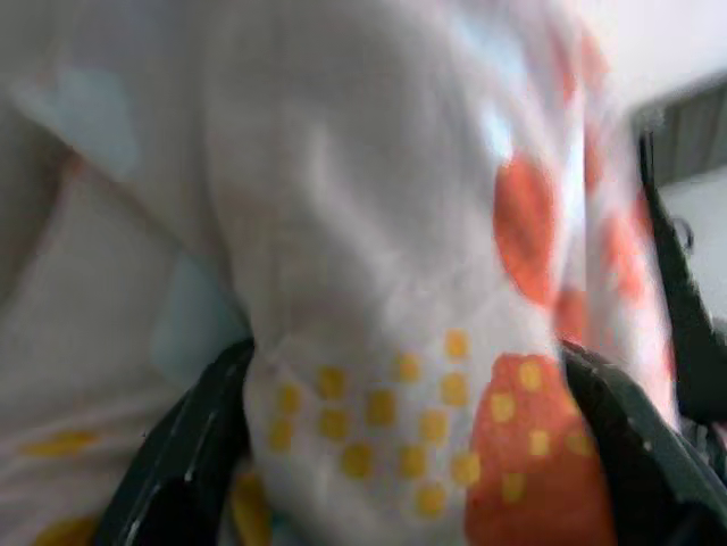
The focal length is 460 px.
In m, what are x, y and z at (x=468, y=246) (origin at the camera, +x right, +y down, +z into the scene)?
(0.017, -0.005, 0.080)

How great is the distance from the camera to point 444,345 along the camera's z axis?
0.247 feet

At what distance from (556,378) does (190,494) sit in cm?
6.2

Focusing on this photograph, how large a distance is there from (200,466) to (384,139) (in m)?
0.060

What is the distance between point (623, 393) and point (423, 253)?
42 mm

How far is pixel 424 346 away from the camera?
0.242ft

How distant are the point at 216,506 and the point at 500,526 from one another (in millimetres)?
45

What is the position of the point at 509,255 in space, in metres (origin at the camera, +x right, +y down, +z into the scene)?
(0.025, -0.003, 0.083)

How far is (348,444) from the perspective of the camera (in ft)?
0.236

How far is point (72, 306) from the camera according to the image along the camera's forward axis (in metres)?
0.090

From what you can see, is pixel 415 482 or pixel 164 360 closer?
pixel 415 482

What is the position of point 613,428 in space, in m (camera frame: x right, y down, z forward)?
(0.041, 0.026, 0.077)

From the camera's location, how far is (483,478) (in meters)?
0.072

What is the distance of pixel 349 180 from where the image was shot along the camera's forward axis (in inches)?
3.04

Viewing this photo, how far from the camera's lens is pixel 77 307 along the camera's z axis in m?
0.090

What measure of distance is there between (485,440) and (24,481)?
76 millimetres

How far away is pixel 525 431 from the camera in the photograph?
73mm

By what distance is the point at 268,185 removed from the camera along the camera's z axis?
0.078m

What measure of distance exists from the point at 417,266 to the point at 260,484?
43mm
